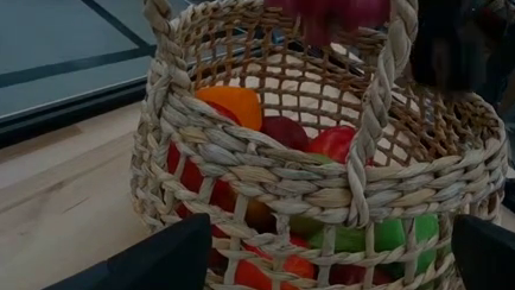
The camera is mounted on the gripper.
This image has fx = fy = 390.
Find the left/right offset of the basket at column 432, row 140 relative to the tips of the gripper.
(A) right by 11 cm
(B) left by 11 cm
A

How far into the scene is the basket at column 432, row 140, counting from the camera?
(A) 36 cm
(B) 17 cm
A

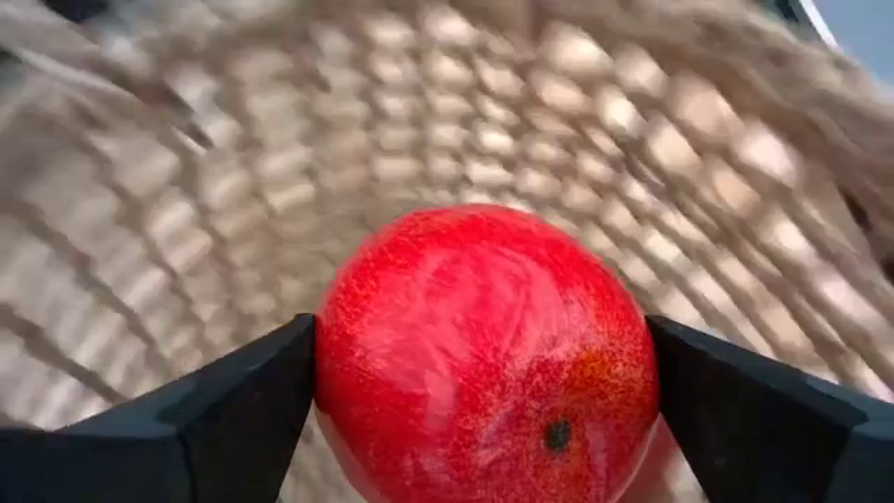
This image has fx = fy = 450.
Find the left/right offset of the basket at column 231, row 130 relative to the tips of the gripper.
(A) left by 9 cm
(B) right by 9 cm
A

How far into the scene is the red apple at column 489, row 370, counting from the camera?
(A) 8 cm
(B) 4 cm
A

